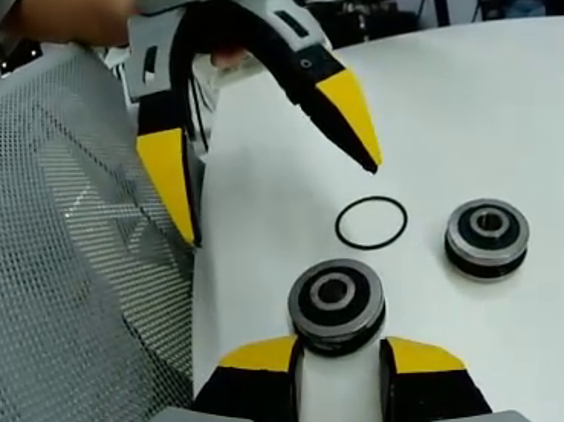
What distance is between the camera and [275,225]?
0.21 m

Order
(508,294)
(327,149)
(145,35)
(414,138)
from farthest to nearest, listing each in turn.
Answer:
(327,149) > (414,138) > (145,35) > (508,294)

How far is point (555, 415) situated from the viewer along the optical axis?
2.80 inches

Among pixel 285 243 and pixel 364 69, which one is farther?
pixel 364 69

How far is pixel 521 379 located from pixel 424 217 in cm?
10.9

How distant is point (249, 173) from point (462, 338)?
208mm

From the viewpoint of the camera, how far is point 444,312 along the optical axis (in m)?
0.13

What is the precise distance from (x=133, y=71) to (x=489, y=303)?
0.664 feet

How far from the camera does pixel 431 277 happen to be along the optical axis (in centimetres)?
14.4

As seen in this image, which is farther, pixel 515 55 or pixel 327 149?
pixel 515 55

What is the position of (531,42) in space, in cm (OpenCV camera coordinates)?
(41.0, -28.1, 36.8)

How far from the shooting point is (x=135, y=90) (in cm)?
13.5

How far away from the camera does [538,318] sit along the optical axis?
0.10 metres

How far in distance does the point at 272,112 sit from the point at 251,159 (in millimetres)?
104

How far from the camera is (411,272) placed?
0.493ft

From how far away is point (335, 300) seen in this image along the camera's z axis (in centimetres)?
13.2

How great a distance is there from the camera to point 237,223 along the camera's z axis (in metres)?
0.23

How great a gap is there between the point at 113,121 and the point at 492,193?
11.95 inches

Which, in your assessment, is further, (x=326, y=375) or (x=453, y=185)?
(x=453, y=185)

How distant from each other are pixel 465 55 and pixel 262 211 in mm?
379

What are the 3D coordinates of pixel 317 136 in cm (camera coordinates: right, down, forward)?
(3.1, -6.7, 28.8)

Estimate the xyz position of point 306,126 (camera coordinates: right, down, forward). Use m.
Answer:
(0.023, -0.084, 0.312)

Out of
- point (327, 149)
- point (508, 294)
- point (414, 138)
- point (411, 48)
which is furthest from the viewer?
point (411, 48)
